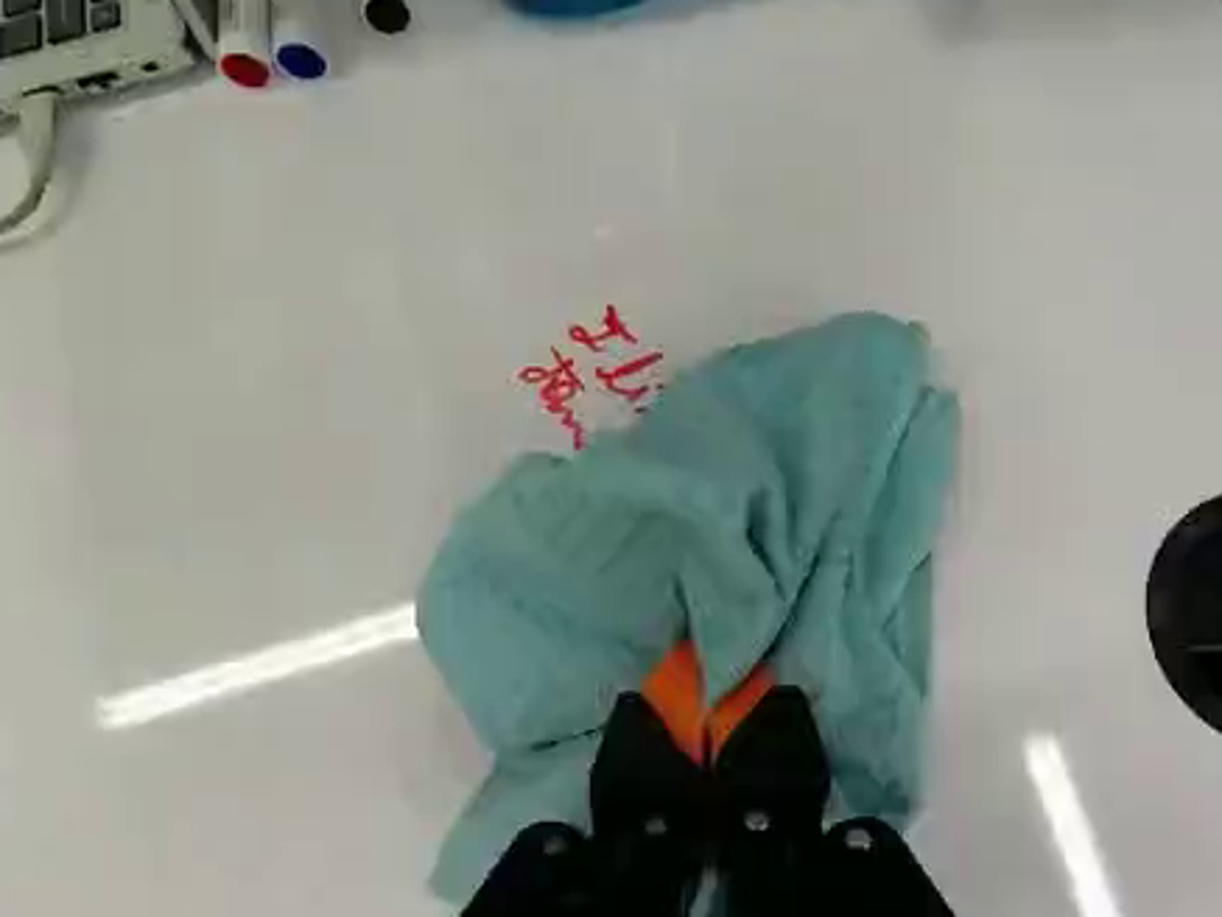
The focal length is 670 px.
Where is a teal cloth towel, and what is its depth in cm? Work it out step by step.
Location: (756, 521)
Edges: (426, 648), (929, 558)
Span in pixels = sqrt((929 - 426)^2 + (648 - 558)^2) = 511 px
True span: about 16.2 cm
Depth = focal length * true span / span in pixels = 670 * 16.2 / 511 = 21.2 cm
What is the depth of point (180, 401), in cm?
23.9
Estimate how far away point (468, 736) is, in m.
0.221
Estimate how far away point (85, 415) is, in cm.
23.8
